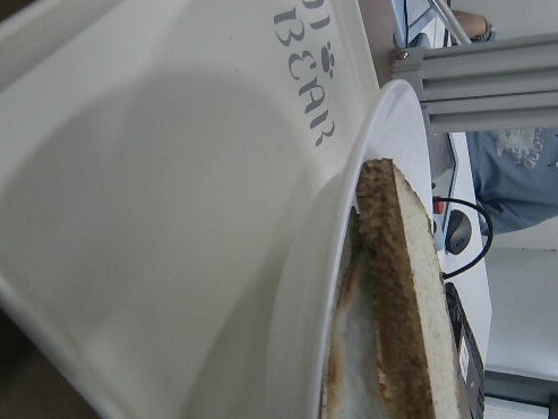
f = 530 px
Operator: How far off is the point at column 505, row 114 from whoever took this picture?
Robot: The depth is 39.1 centimetres.
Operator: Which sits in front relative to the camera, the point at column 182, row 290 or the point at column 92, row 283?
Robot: That would be the point at column 92, row 283.
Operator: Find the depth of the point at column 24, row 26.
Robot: I'd say 12.8 centimetres.
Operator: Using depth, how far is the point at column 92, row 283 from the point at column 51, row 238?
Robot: Close to 2.1 centimetres.
